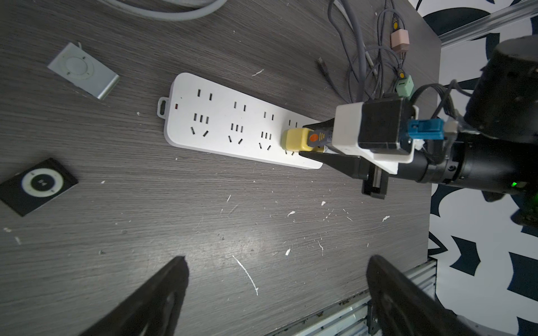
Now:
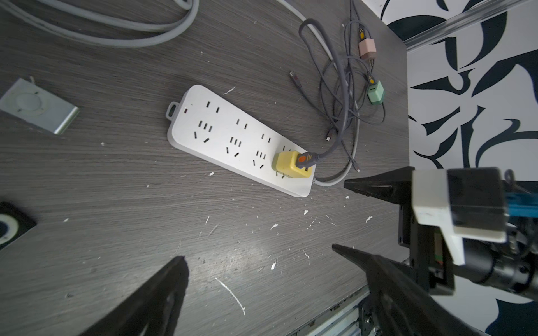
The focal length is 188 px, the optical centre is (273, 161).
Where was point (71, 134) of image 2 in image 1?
[111, 101]
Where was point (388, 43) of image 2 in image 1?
[422, 37]
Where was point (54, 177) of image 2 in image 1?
[95, 140]
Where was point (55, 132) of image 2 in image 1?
[97, 97]
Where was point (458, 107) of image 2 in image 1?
hidden
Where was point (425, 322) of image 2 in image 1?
on the gripper
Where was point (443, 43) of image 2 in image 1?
[483, 39]
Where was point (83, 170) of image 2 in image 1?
[120, 137]
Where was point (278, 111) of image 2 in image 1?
[303, 98]
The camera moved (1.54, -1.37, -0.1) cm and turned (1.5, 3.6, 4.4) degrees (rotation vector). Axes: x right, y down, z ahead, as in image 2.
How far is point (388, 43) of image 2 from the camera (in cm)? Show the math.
Match in image 1: (422, 37)
Lens distortion: small, but non-square pixels can throw off triangulation
Depth ≈ 59.8 cm
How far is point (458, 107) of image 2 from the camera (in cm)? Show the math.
Match in image 1: hidden, so can't triangulate
Depth ≈ 62.4 cm
